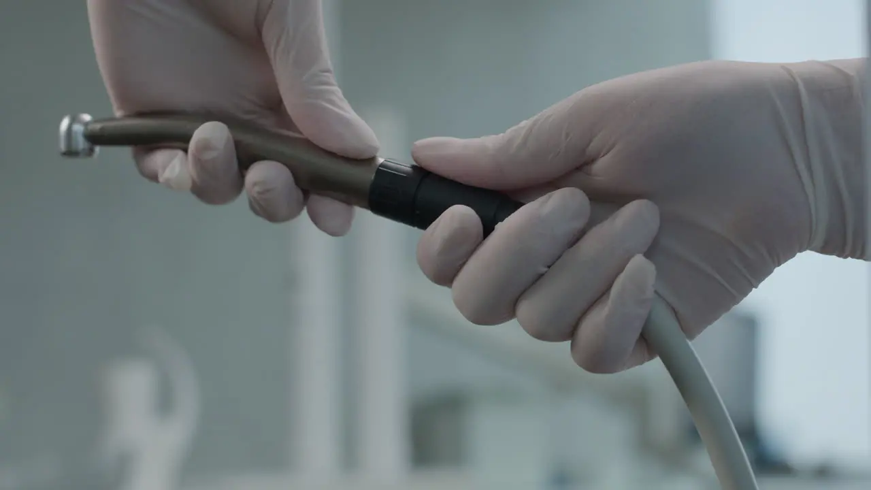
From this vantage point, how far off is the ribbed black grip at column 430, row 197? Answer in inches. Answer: Around 12.3 in
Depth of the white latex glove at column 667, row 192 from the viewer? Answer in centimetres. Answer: Around 32.1 cm
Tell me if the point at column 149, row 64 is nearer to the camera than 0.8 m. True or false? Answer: True
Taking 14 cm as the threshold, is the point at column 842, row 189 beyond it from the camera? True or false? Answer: True
